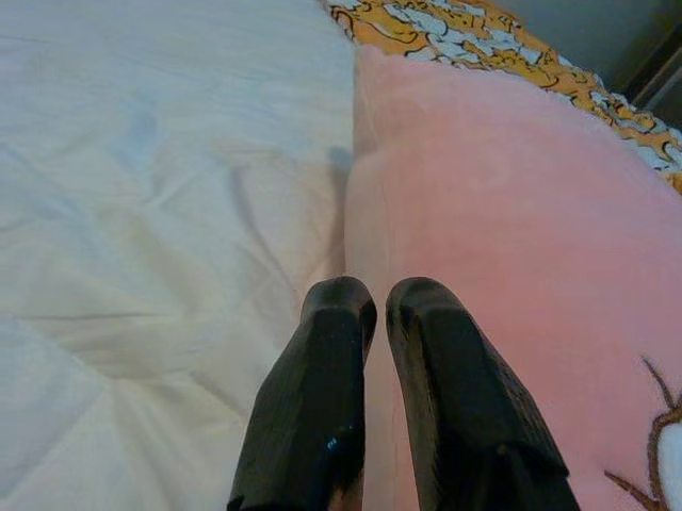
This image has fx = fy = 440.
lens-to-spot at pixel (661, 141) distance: 87 centimetres
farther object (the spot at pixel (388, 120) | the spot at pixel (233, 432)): the spot at pixel (388, 120)
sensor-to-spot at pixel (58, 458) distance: 18 centimetres
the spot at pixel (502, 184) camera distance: 23 centimetres
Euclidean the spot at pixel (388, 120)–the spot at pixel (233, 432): 22 centimetres
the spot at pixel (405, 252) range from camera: 22 centimetres
